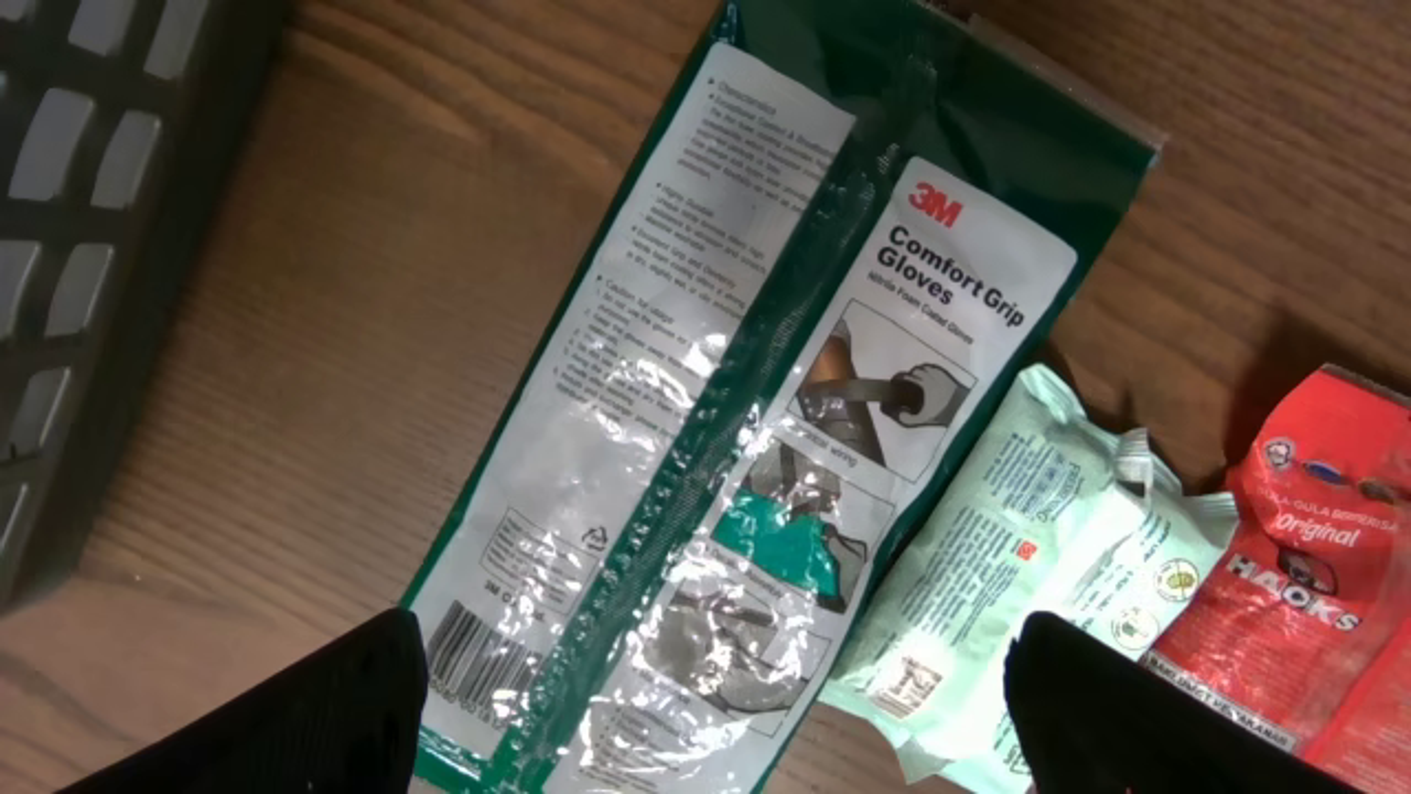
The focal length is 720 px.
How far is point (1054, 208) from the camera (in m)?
0.216
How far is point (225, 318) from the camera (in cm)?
24.0
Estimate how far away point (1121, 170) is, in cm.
21.8
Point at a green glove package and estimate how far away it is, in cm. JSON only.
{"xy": [878, 188], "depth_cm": 21.1}
